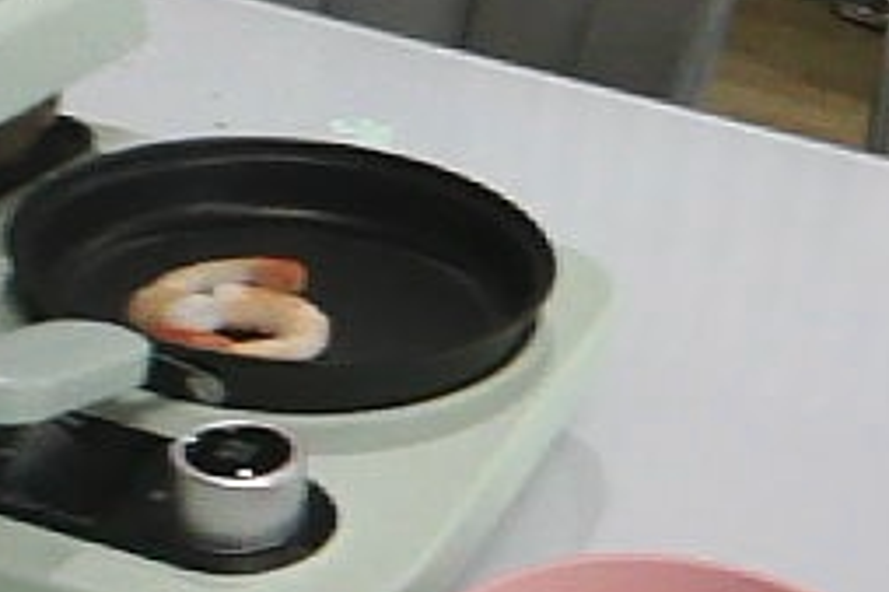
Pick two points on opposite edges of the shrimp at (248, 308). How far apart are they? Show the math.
Real size ≈ 5.5 cm
Endpoints: (127, 308), (316, 308)
Apparent size = 316 - 127 = 189 px
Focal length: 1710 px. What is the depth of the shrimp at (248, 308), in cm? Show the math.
Distance = focal length · real size / apparent size = 1710 · 5.5 / 189 = 49.8 cm
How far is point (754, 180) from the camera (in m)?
0.861
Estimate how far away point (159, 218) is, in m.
0.573
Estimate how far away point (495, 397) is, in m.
0.500
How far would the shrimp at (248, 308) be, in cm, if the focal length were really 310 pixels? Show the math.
Distance = focal length · real size / apparent size = 310 · 5.5 / 189 = 9.0 cm
